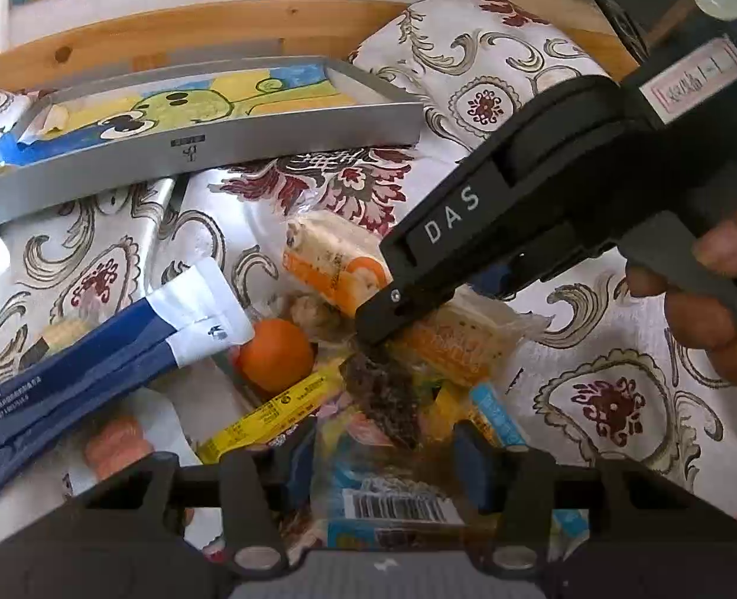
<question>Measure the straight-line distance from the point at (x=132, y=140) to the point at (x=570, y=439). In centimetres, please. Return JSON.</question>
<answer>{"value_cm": 29.4}</answer>
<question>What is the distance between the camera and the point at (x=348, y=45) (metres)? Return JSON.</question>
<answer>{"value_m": 0.508}</answer>
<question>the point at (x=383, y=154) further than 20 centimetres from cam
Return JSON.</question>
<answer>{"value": true}</answer>
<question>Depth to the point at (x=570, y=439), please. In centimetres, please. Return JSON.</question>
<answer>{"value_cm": 15.3}</answer>
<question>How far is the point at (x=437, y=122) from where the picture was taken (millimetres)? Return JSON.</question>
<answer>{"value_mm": 340}</answer>
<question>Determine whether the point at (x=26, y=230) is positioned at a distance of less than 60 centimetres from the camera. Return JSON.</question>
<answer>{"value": true}</answer>
